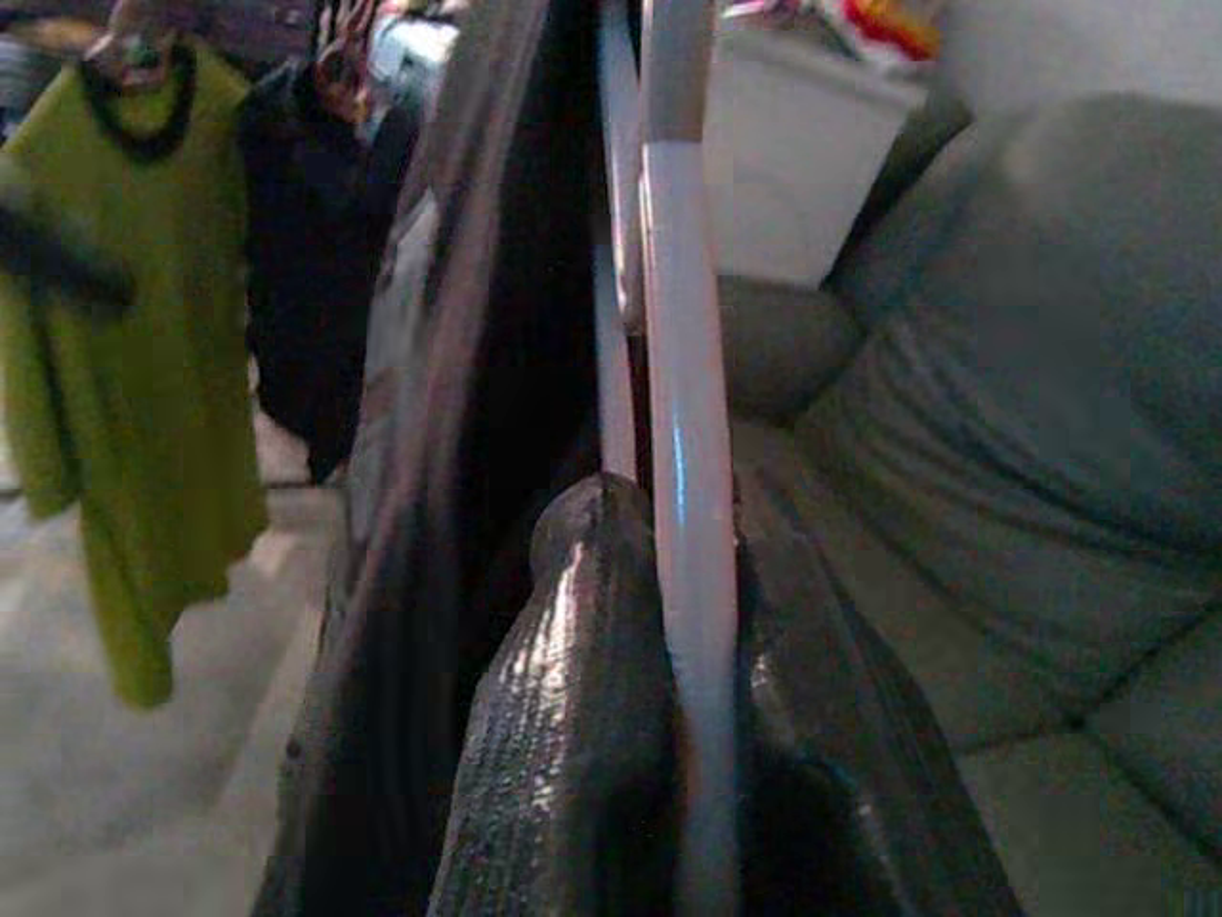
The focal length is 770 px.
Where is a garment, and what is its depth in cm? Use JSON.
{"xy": [96, 144], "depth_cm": 58.4}
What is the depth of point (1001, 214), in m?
0.87
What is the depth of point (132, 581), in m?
0.69
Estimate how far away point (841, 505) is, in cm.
89.0
